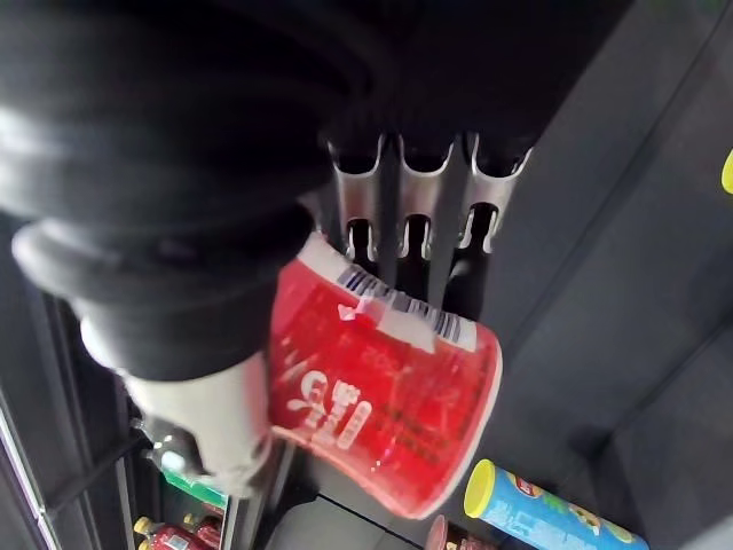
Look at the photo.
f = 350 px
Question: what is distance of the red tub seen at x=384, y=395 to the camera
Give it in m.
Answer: 0.092 m

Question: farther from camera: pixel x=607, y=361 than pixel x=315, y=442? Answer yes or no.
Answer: yes

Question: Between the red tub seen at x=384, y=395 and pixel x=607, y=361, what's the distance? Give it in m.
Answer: 0.507 m

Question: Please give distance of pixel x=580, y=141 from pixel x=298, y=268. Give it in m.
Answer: 0.424 m

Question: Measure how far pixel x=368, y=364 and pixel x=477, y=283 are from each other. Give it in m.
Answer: 0.067 m

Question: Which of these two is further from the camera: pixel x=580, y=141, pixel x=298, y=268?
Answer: pixel x=580, y=141

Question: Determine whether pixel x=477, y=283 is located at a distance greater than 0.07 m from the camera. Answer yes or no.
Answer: yes

